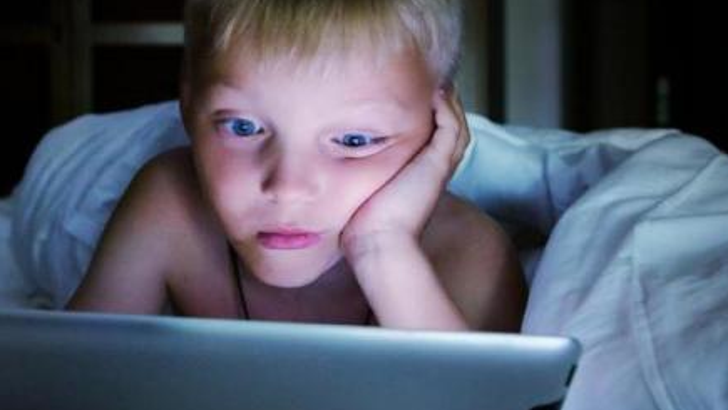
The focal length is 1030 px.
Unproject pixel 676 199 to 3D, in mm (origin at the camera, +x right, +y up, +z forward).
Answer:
(198, 4, 714)

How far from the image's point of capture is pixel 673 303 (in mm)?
606

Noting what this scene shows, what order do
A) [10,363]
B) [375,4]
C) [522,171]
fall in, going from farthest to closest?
1. [522,171]
2. [375,4]
3. [10,363]

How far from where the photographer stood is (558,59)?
266 inches

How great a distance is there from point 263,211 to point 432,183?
12 centimetres

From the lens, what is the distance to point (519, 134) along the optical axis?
3.68ft

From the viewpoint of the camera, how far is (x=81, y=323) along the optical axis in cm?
46

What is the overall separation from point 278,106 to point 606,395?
27cm

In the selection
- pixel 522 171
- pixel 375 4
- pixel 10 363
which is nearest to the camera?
pixel 10 363

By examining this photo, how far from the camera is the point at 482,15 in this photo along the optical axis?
3232 mm

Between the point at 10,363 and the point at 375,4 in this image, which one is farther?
the point at 375,4

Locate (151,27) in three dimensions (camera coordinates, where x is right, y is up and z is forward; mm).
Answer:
(-645, 541, 3078)

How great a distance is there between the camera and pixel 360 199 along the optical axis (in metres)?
0.72

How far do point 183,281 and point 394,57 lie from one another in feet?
0.88

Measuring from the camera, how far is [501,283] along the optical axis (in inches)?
31.4

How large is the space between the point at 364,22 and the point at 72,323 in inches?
13.0

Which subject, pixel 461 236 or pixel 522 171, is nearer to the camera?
pixel 461 236

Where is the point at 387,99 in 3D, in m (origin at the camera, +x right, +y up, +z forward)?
(0.01, 0.07, 0.71)

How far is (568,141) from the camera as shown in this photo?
1060 mm

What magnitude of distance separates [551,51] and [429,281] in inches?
246

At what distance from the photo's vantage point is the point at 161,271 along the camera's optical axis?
83 centimetres

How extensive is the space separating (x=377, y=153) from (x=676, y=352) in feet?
0.78
